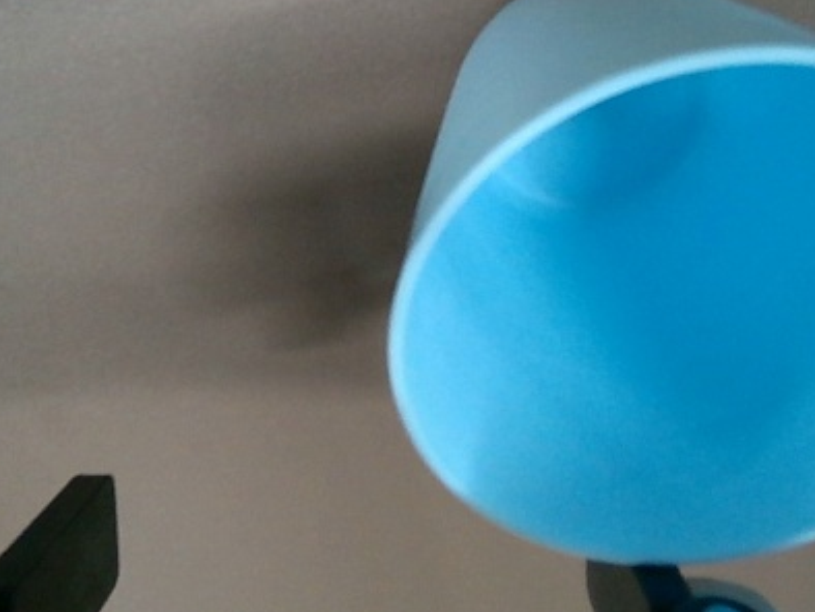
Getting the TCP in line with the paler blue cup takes 7.0 cm to the right and 5.1 cm up.
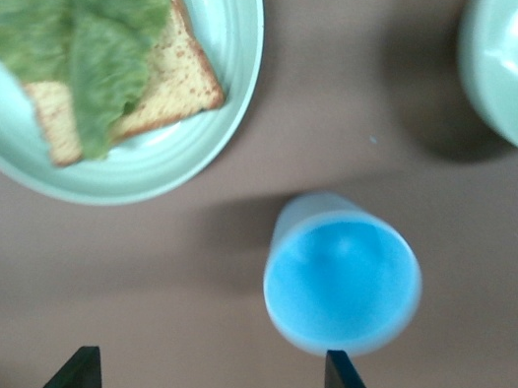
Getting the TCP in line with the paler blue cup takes 8.2 cm to the right and 1.7 cm up.
